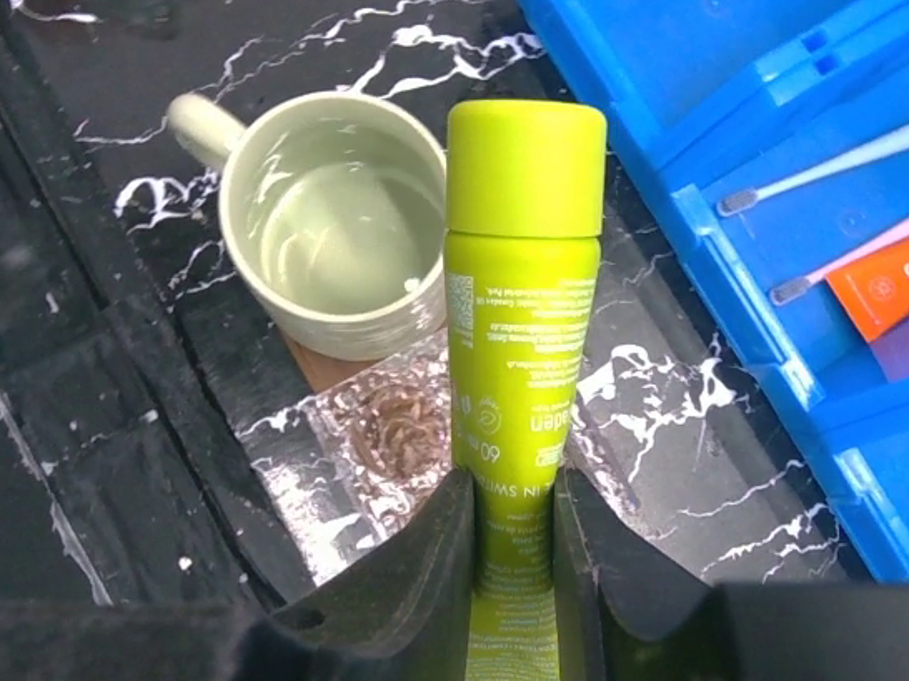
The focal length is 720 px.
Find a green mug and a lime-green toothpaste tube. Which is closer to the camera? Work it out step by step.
Green mug: at (333, 165), depth ≈ 34.6 cm
Lime-green toothpaste tube: at (525, 177), depth ≈ 11.7 cm
Compare the depths: 11.7 < 34.6
Answer: lime-green toothpaste tube
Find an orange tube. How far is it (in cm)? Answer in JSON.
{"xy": [888, 282], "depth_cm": 40.9}
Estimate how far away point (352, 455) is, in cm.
27.9
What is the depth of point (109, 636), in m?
0.033
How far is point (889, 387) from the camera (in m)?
0.324
